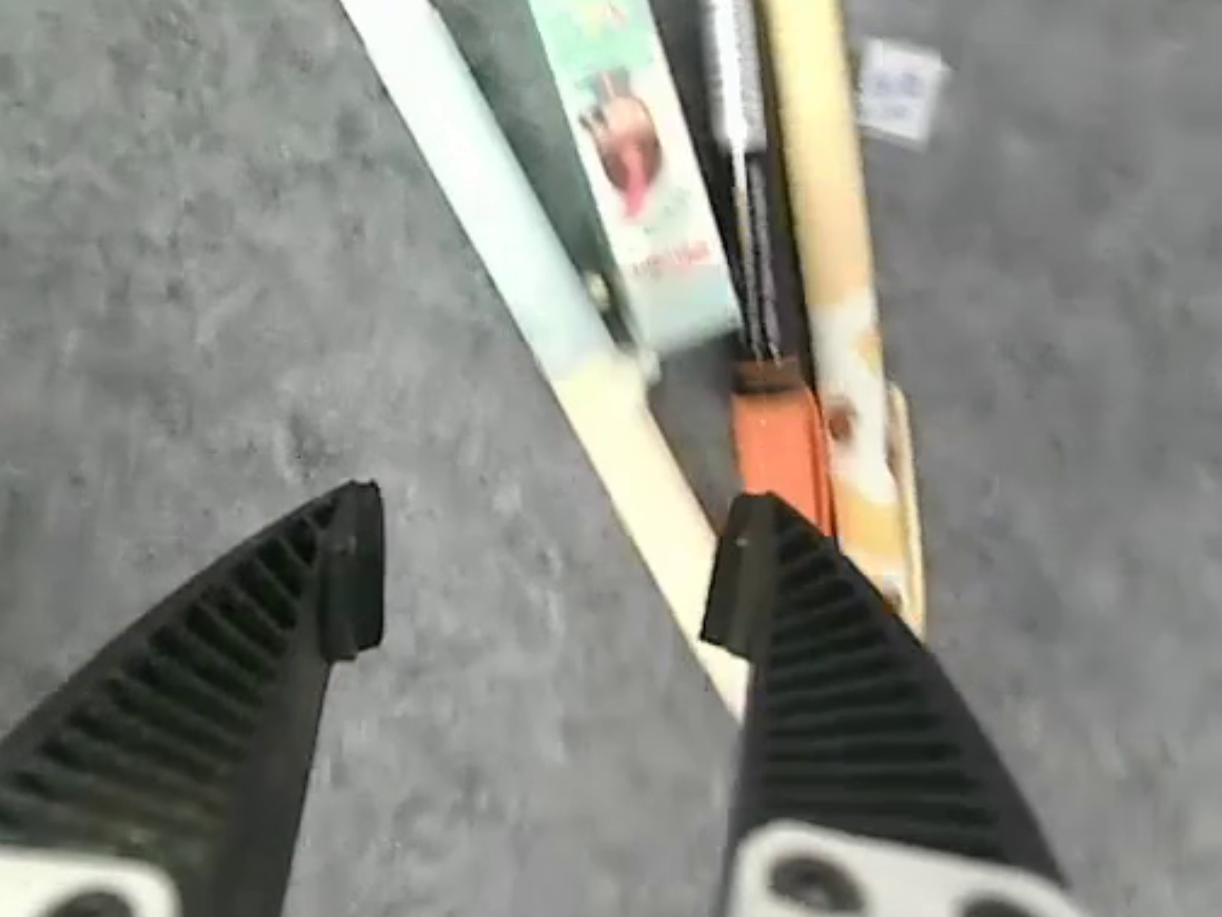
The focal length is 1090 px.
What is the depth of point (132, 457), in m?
0.18
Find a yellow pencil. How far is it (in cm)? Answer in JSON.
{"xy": [874, 517], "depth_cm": 18.2}
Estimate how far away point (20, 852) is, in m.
0.07
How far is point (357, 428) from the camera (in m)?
0.18
